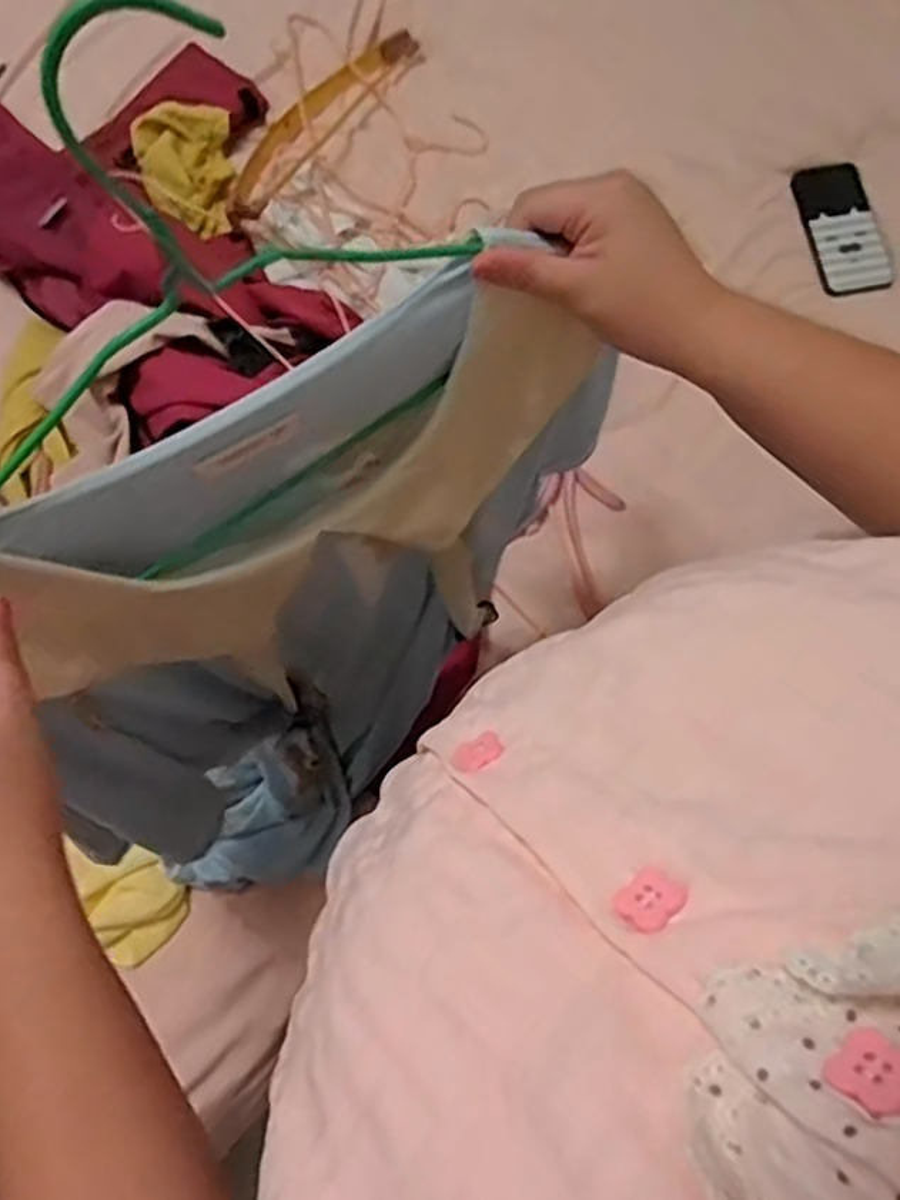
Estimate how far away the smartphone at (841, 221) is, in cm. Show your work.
Edges: (822, 165), (864, 293)
Real size across the view ≈ 15.3 cm
Size in the image = sqrt((864 - 822)^2 + (293 - 165)^2) = 135 px
Focal length ≈ 910 px
Distance = focal length * real size / size in the image = 910 * 15.3 / 135 = 103.1 cm
